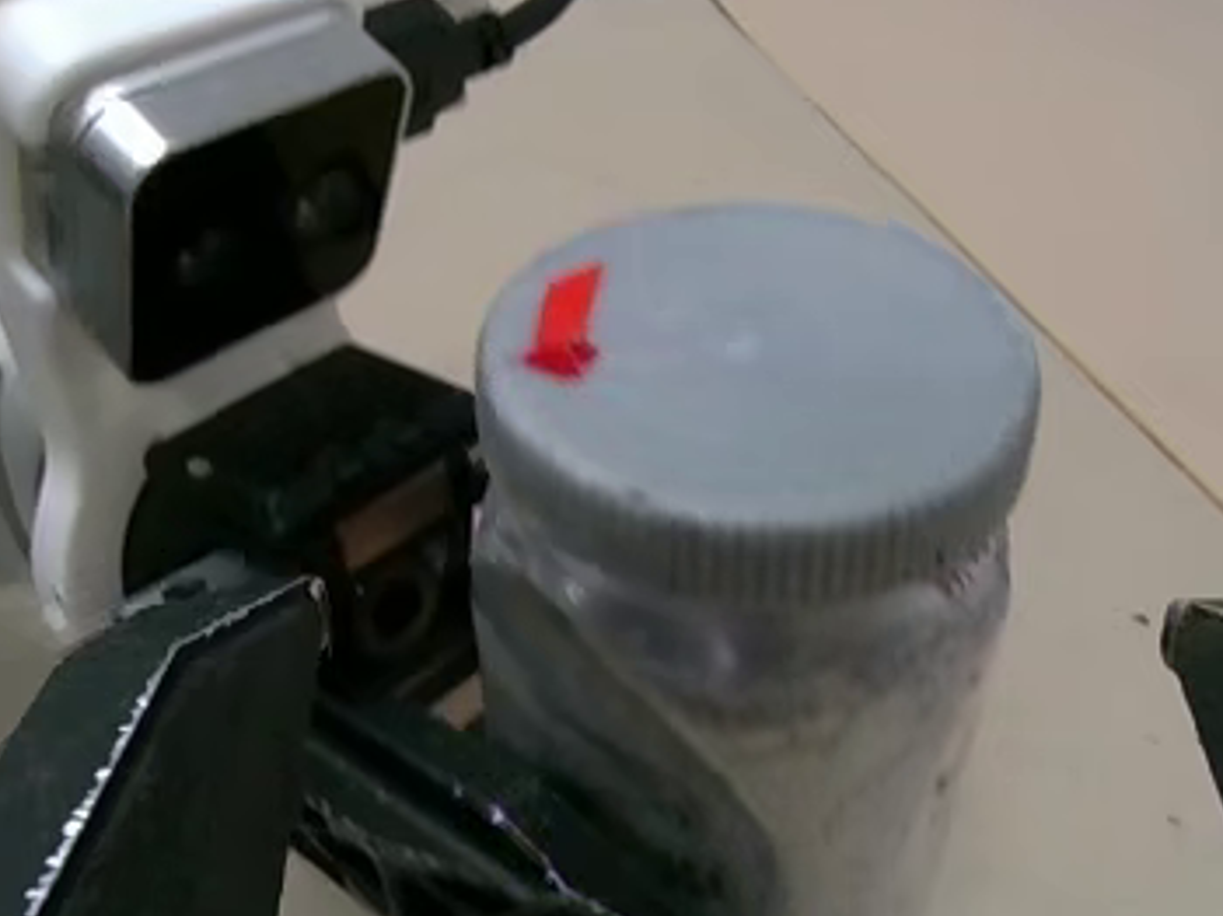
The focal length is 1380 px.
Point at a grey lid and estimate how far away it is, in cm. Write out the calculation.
Pixel: (798, 421)
Endpoints: (481, 381), (1035, 424)
Size in the image = sqrt((1035 - 481)^2 + (424 - 381)^2) = 556 px
True size ≈ 5.0 cm
Depth = focal length * true size / size in the image = 1380 * 5.0 / 556 = 12.4 cm
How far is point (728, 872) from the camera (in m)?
0.141
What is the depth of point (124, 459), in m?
0.188
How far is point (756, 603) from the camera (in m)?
0.116
